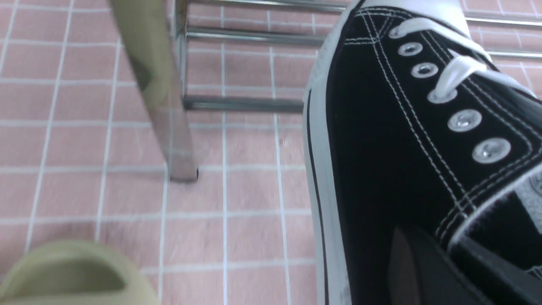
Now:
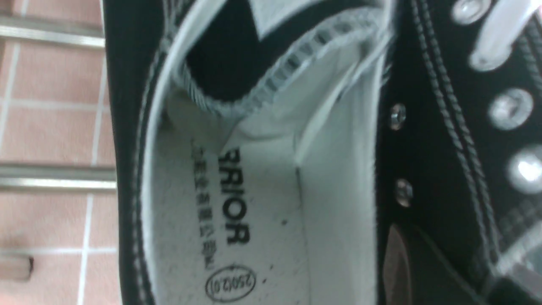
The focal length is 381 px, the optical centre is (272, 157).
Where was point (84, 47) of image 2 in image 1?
[209, 56]
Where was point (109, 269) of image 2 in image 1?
[238, 182]
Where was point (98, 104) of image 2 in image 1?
[221, 88]
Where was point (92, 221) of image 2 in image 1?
[225, 155]
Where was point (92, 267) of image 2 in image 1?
[229, 180]
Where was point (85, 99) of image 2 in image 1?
[213, 86]
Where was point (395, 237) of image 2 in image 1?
on the gripper
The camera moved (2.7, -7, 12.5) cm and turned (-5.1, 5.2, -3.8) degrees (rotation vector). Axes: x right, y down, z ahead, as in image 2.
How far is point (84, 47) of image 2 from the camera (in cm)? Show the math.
In image 1: (209, 56)
Lens distortion: small
With the camera's turn undone = (209, 56) rotated by (5.1, -5.2, 3.8) degrees = (179, 11)
Disparity in x = 179 − 84 = 95 px
Pixels from centre = 179 − 272 = -93 px
Depth = (focal length × move right − pixels from centre × move ahead) ÷ disparity = (381 × 2.7 − (-93) × 12.5) ÷ 95 = (1028.7 − (-1162.5)) ÷ 95 = 2191.2 ÷ 95 = 23.1 cm
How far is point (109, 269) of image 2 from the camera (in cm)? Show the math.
In image 1: (238, 182)
Lens distortion: small
With the camera's turn undone = (238, 182) rotated by (5.1, -5.2, 3.8) degrees = (202, 145)
Disparity in y = 145 − 269 = -124 px
Pixels from centre = 145 − 157 = -12 px
Depth = (focal length × move down − pixels from centre × move ahead) ÷ disparity = (381 × (-7) − (-12) × 12.5) ÷ (-124) = (-2667 − (-150)) ÷ (-124) = -2517 ÷ (-124) = 20.3 cm
